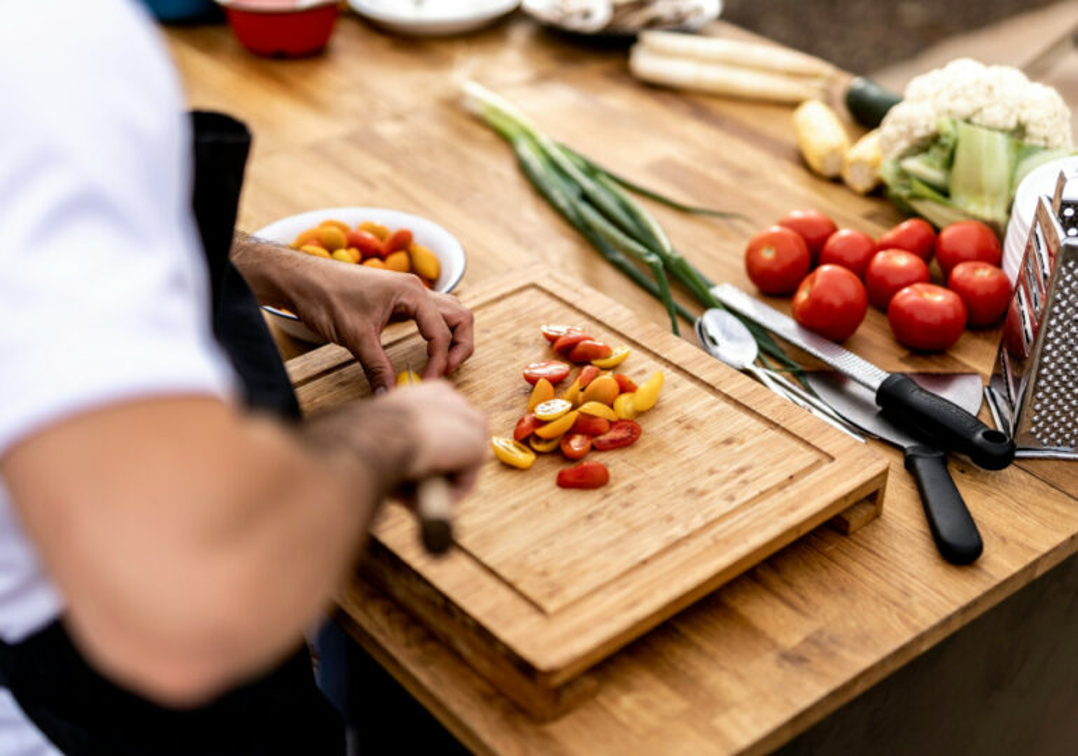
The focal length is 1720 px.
Give me the range from the camera to the metal spoon located at (744, 360). [m] Roughly is fine. Tell me briefly.

Measured from the camera, the metal spoon located at (744, 360) is 1.5 meters away.

Give me the range from the camera to the white ceramic bowl located at (354, 219). [m] Roughly is fine. Tell me briefly.

Measured from the camera, the white ceramic bowl located at (354, 219) is 1.7 meters away.

Give me the range from the camera to the wooden cutting board located at (620, 529). [m] Roughly is fine. Tell me briefly.

Measured from the camera, the wooden cutting board located at (620, 529) is 1.3 meters away.

Give me the range from the camera to the red tomato located at (927, 317). [m] Roughly is fine. Tell me briefly.

Measured from the camera, the red tomato located at (927, 317) is 1.6 meters away.

Give me the range from the camera to point (86, 363). [m] Roughly is fine. Tell me briefly.

Measured from the camera, point (86, 363) is 0.9 meters away.

Give me the range from the camera to point (511, 125). [m] Roughly is fine. Tell me briefly.

Measured from the camera, point (511, 125) is 2.0 meters away.

